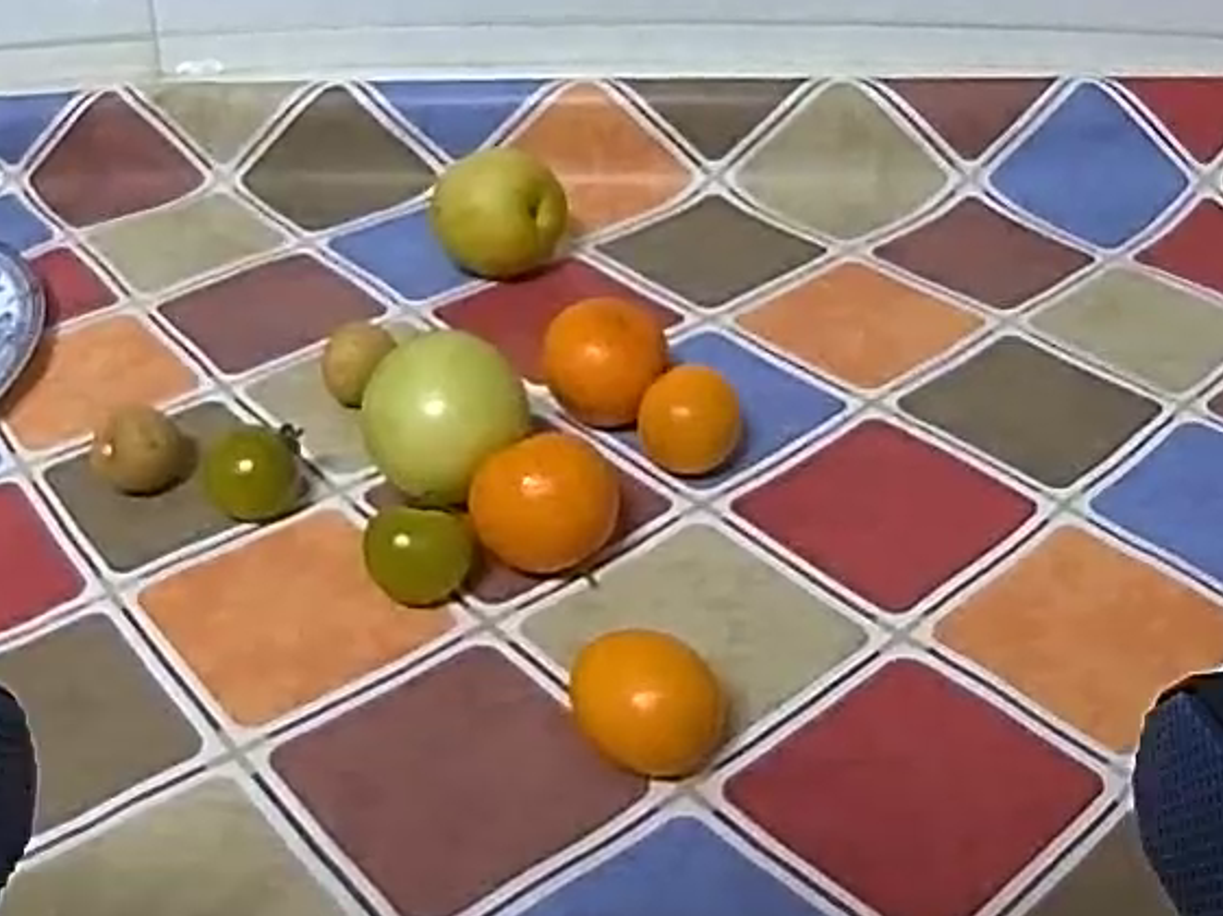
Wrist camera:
Suppose you skip the yellow-green pear except when it is nearer the camera than the lone orange near (648, 701). Do you skip the yellow-green pear? Yes
If you set aside whichever of the yellow-green pear and the lone orange near (648, 701) is farther from the camera, is the yellow-green pear what remains? No
If this photo were flipped upside down, would the lone orange near (648, 701) appear above the yellow-green pear? Yes
Suppose the photo is turned upside down. Does the lone orange near (648, 701) end up nearer the top than the yellow-green pear? Yes
